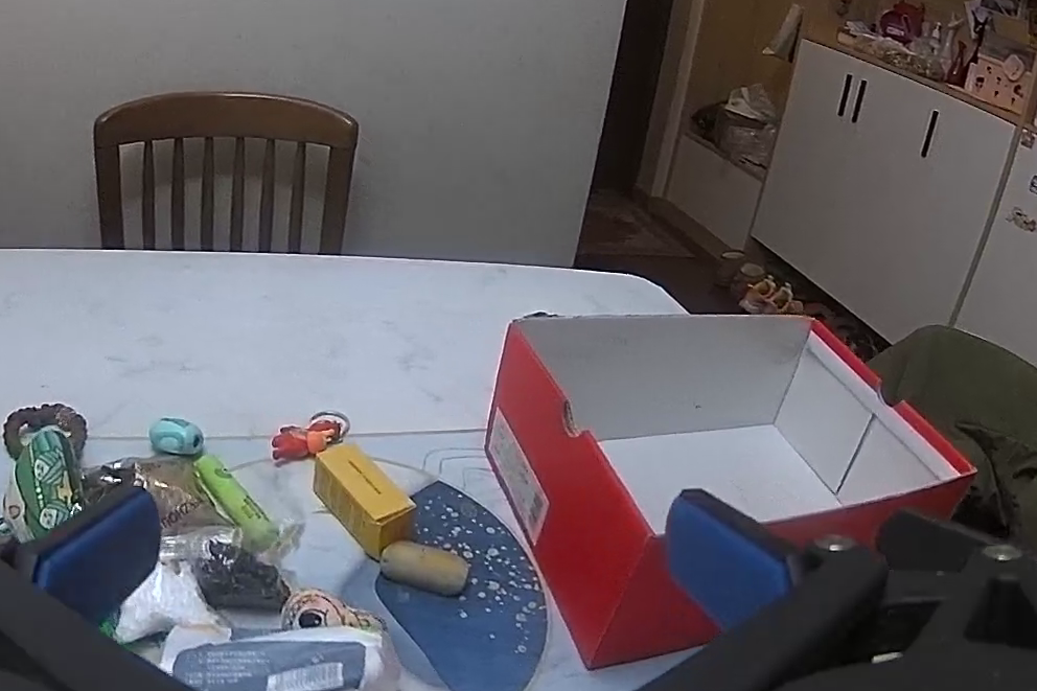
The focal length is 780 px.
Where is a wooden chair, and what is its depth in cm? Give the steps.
Location: (227, 176)
Edges: (95, 168), (352, 175)
Span in pixels = sqrt((352 - 95)**2 + (175 - 168)**2) = 257 px
Real span ~ 44.2 cm
Depth = focal length * real span / span in pixels = 780 * 44.2 / 257 = 134.1 cm
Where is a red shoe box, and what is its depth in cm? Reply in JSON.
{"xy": [577, 489], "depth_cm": 42.0}
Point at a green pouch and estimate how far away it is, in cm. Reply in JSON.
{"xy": [44, 479], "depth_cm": 39.8}
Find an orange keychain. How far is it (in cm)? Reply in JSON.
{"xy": [307, 437], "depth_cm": 53.2}
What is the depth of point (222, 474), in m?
0.486
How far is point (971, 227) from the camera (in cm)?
179.8
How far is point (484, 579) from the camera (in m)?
0.454
